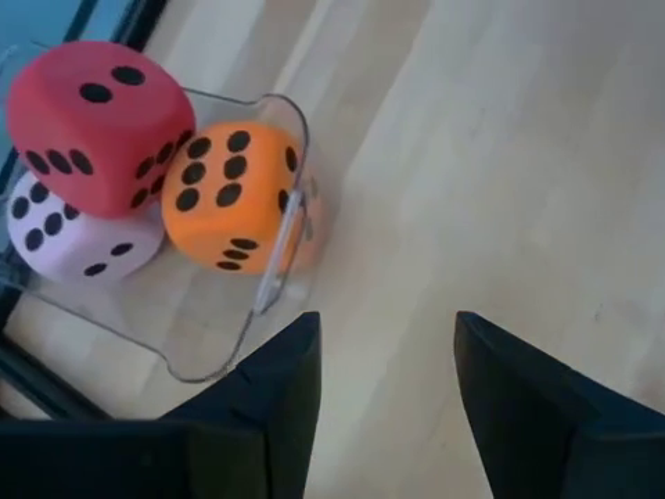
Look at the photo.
Toward the red die at column 96, row 125, the pale pink die at column 83, row 237 must move in the image in this vertical direction: up.
Relative to the gripper, the red die at column 96, row 125 is on the left.
As viewed by the camera, the pale pink die at column 83, row 237 sits, relative to the gripper fingers, on the left.
